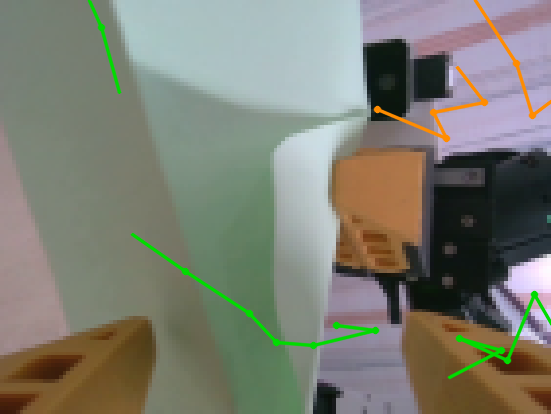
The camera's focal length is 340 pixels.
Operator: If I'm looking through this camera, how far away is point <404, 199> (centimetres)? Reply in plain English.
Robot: I'd estimate 11.6 cm.
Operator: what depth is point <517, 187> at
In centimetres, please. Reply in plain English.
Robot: It's roughly 21.1 cm from the lens.
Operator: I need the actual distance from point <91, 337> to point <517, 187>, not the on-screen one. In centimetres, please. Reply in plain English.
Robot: Roughly 24.3 cm.
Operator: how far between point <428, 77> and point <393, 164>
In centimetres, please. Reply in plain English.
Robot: Around 9.6 cm, point to point.
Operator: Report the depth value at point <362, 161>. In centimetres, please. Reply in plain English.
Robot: Maybe 11.3 cm.
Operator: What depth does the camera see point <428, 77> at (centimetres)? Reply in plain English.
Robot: Roughly 18.1 cm from the viewpoint.
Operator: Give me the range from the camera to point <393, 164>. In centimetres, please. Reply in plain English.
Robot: It's 11.6 cm away.
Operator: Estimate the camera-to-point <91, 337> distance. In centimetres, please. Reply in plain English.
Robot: Somewhere near 7.8 cm.
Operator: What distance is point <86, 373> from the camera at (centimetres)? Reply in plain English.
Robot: Its depth is about 6.3 cm.
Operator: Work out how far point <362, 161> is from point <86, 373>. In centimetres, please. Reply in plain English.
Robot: Estimated: 9.4 cm.
